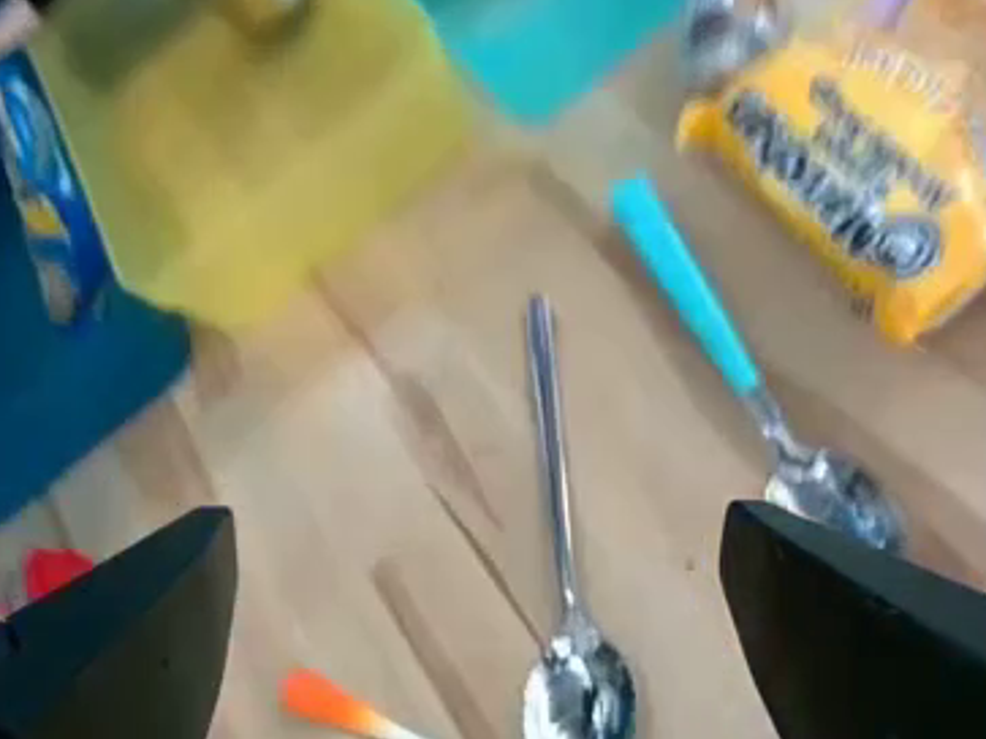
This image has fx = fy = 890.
Which way and how far, horizontally and vertically, to line the fingers up with the metal spoon at 569,601? Roughly is fine. -> right: 47 mm, then down: 131 mm
remaining gripper advance to the metal spoon at 569,601? Roughly is fine. -> 187 mm
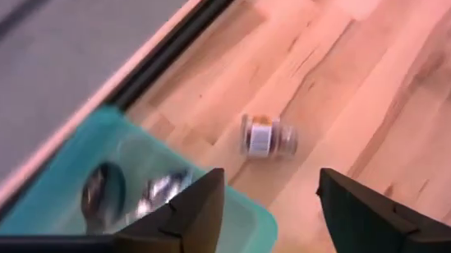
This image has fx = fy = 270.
Which way and how far, horizontally and vertically, to line the fingers up with the teal bin at 66,179? Roughly is fine. -> left: 195 mm, then down: 80 mm
remaining gripper advance to the teal bin at 66,179? Roughly is fine. -> 136 mm
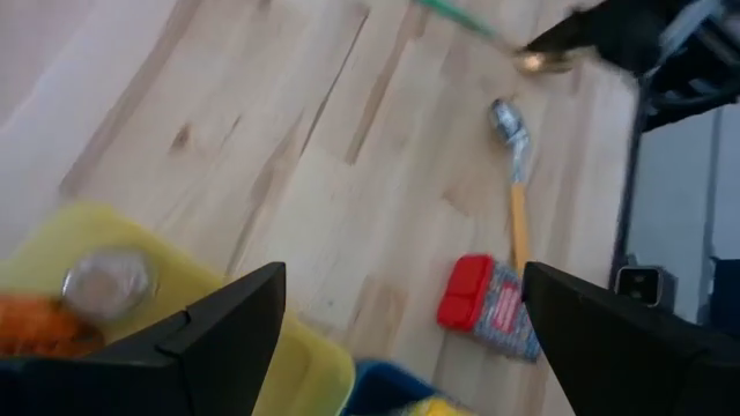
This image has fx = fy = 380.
Which way and how far, horizontally and vertically, to line the fingers up with the yellow bin at 175,302? Roughly is fine. -> left: 146 mm, then down: 89 mm
remaining gripper advance to the yellow bin at 175,302? Roughly is fine. -> 121 mm
